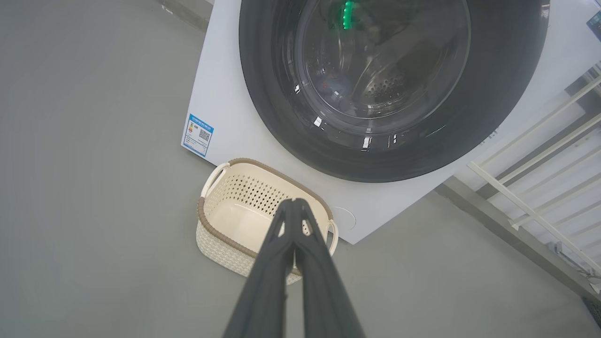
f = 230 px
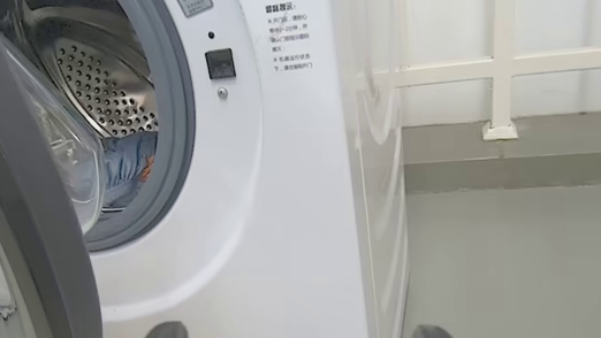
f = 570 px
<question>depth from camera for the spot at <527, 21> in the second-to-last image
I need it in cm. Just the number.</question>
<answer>28</answer>
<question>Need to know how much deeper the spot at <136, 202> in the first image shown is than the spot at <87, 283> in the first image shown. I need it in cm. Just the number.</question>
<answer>12</answer>
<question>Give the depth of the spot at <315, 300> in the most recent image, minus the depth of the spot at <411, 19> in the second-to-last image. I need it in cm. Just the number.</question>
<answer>12</answer>
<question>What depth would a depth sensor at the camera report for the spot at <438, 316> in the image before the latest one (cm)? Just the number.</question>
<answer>66</answer>
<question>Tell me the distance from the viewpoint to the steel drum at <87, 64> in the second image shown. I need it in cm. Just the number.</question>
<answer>77</answer>
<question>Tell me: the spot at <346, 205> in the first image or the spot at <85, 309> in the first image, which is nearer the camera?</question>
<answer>spot at <85, 309> in the first image</answer>
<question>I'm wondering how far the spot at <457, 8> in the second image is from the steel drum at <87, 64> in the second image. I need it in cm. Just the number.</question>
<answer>66</answer>
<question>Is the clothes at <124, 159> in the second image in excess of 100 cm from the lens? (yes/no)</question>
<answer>No.</answer>
